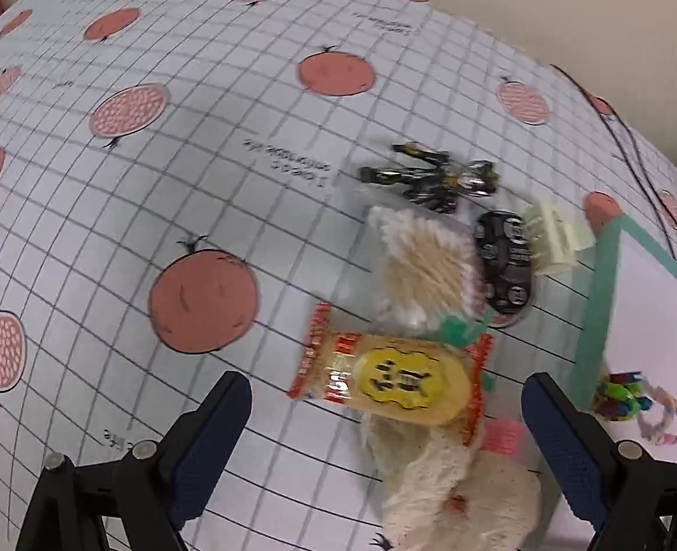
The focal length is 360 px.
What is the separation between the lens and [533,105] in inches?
11.96

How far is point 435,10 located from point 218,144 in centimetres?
31.6

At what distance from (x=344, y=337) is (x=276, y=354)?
0.153 feet

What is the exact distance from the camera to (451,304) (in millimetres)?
194

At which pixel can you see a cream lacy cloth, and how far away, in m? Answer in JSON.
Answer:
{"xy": [456, 507], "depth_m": 0.145}

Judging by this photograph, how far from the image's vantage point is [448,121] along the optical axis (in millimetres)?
272

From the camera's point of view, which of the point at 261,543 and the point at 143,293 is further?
the point at 143,293

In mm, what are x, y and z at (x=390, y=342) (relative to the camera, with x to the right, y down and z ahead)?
(24, 32, 167)

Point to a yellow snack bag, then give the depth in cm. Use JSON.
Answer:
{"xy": [392, 381], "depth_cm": 15.9}

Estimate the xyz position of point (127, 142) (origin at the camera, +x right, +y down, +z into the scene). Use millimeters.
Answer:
(-163, -99, 224)

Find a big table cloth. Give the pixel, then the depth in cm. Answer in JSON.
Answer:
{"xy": [165, 181], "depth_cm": 21.9}

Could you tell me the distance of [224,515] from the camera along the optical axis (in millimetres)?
163

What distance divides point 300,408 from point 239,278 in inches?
3.25

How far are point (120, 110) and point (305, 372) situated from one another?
253 mm

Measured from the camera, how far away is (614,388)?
0.609ft

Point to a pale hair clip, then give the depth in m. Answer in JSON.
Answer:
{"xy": [552, 239], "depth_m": 0.214}

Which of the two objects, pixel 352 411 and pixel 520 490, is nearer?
pixel 520 490

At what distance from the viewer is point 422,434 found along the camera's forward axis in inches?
6.03

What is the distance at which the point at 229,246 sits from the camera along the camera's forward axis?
21.2cm

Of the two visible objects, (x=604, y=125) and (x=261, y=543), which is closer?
(x=261, y=543)

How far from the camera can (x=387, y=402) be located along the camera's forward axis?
158 millimetres

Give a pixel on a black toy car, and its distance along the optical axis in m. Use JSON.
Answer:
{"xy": [505, 262], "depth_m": 0.209}
